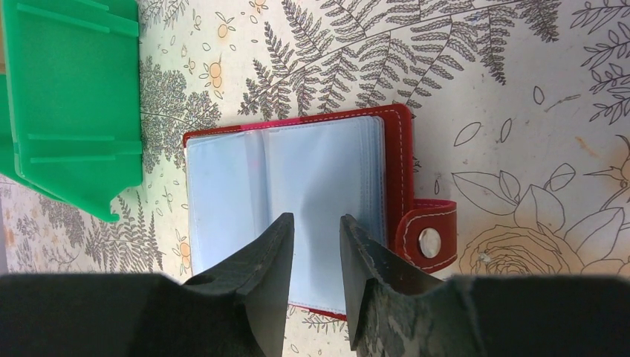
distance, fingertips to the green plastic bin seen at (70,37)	20.9 centimetres
